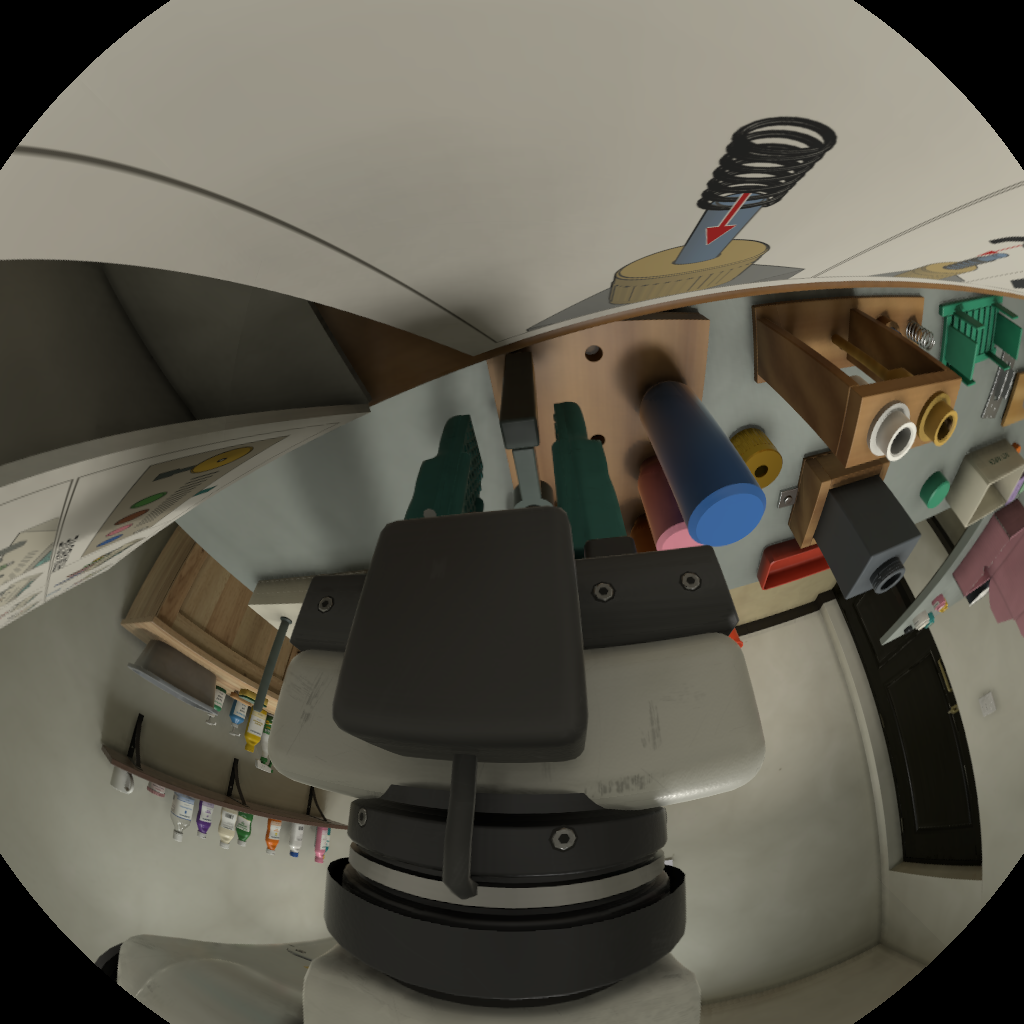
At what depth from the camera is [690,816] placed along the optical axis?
1.500m

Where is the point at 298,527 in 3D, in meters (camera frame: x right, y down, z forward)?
(-0.228, 0.017, 0.351)

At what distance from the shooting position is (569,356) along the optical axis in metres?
0.207

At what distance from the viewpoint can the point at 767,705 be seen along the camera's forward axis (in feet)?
5.794

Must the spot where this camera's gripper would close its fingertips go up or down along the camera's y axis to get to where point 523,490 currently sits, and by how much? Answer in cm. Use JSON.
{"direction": "down", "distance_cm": 2.2}

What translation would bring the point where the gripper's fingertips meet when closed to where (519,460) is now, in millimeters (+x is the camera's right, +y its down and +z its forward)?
(2, 9, 13)

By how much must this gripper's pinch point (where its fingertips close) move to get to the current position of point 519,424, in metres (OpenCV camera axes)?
(0.001, -0.005, -0.001)

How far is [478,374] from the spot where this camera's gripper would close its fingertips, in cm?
10.4

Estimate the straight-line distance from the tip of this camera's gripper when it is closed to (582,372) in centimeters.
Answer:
9.0

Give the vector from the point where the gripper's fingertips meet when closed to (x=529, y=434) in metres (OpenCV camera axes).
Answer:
(0.006, -0.001, 0.003)

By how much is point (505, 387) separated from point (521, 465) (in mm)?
40

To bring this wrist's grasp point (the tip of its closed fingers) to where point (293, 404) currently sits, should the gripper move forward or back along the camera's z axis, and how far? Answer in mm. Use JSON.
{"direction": "back", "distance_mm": 39}

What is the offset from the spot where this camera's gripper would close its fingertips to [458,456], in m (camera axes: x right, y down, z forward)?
(-0.020, 0.013, -0.029)

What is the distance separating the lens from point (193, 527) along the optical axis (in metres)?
0.361

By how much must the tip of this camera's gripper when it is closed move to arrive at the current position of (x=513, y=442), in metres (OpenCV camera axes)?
(-0.001, 0.002, 0.006)

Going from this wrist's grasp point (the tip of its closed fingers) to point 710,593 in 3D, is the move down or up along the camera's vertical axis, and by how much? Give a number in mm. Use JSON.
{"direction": "down", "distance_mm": 48}

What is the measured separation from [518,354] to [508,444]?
0.237 feet

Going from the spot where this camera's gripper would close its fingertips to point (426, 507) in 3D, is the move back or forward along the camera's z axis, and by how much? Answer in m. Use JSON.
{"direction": "back", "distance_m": 0.047}

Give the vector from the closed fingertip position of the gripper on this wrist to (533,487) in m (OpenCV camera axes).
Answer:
(0.009, 0.020, 0.026)
